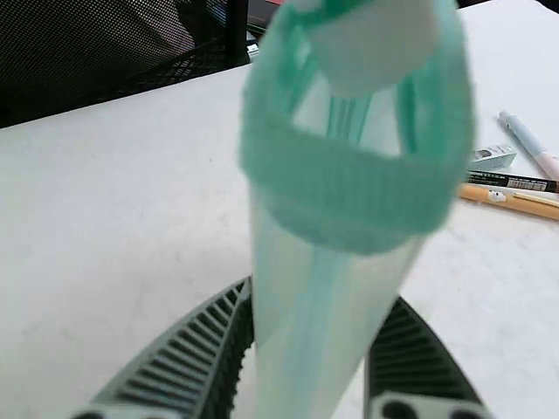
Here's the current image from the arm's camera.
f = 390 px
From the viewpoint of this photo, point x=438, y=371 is 8.7 cm away.
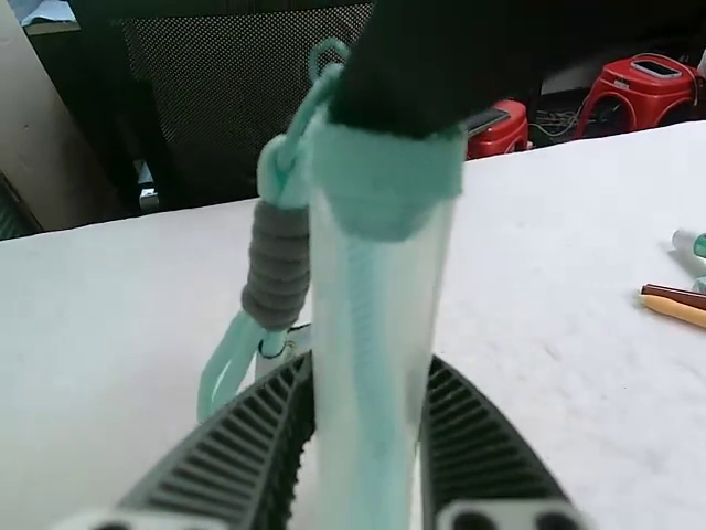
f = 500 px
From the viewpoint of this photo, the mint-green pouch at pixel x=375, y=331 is 9.4 cm away.
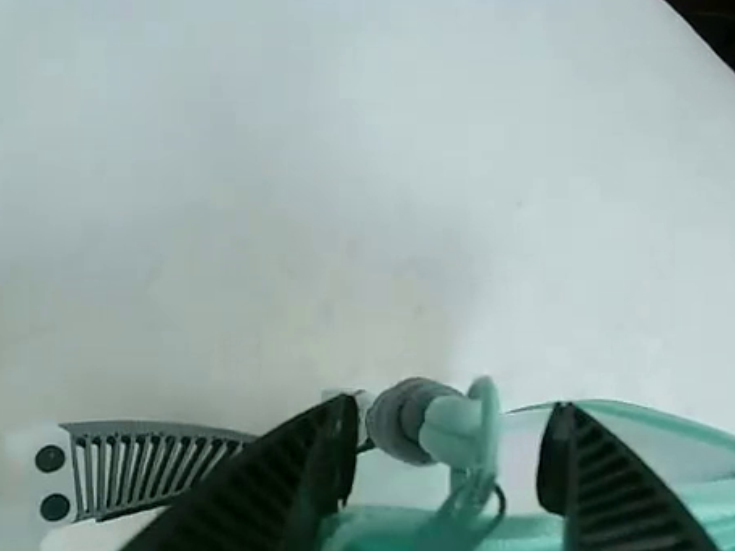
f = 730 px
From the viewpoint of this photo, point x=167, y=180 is 40.4 cm away.
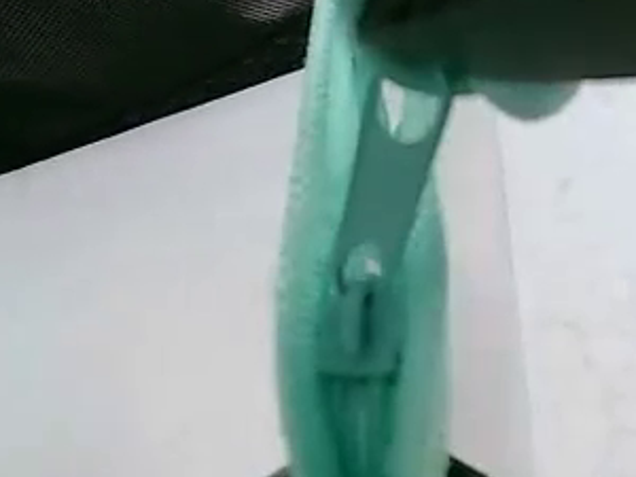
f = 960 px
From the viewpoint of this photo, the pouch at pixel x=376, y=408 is 11.1 cm away.
